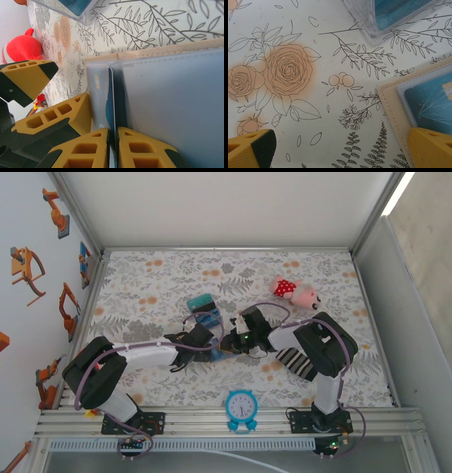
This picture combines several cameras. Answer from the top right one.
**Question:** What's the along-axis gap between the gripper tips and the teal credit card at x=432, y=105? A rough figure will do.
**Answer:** 1 centimeter

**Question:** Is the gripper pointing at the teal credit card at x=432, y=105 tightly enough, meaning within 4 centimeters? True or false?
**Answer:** false

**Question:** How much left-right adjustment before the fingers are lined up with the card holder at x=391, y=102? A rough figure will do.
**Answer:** right: 4 centimeters

